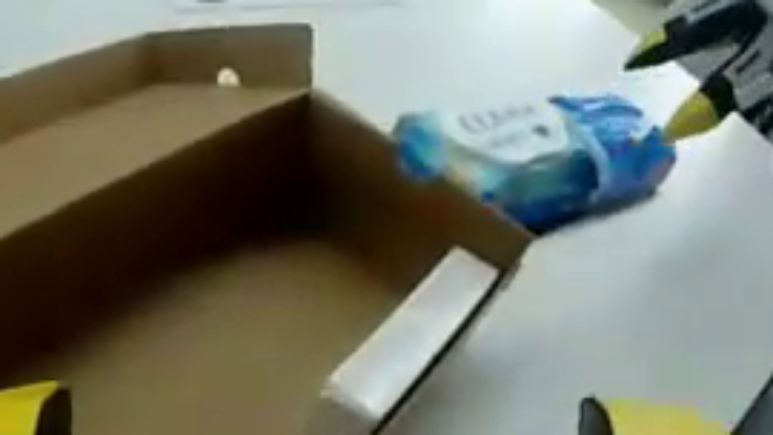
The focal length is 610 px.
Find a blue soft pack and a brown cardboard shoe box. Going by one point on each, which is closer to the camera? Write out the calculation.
Blue soft pack: pixel (556, 161), depth ≈ 40.4 cm
Brown cardboard shoe box: pixel (144, 233), depth ≈ 29.6 cm
Depths: 29.6 < 40.4
Answer: brown cardboard shoe box
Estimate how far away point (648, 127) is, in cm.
49.1
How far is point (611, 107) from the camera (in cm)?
50.1
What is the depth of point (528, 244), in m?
0.292
